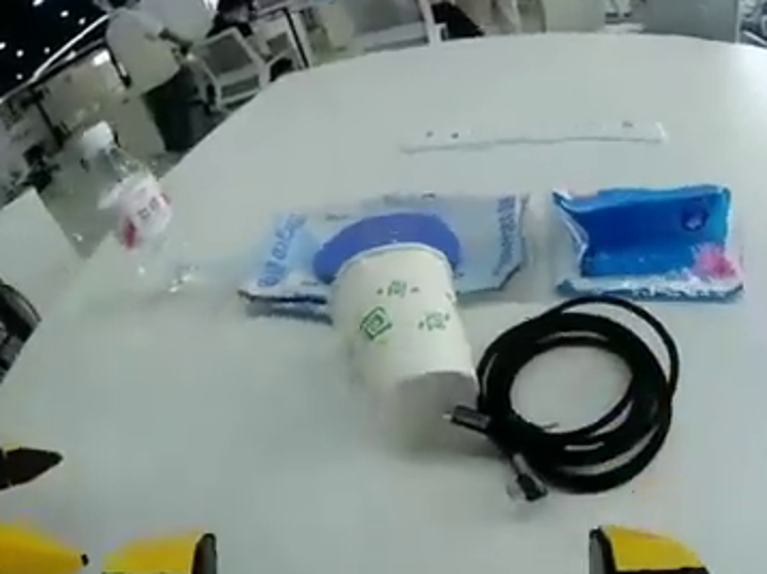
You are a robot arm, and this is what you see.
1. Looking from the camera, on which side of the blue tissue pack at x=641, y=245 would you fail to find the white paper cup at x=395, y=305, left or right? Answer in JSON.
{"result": "right"}
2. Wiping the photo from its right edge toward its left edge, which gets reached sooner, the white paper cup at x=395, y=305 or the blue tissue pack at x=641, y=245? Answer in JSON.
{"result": "the blue tissue pack"}
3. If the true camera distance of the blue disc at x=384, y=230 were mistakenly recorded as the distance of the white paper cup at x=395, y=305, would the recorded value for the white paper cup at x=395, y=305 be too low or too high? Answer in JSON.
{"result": "too high"}
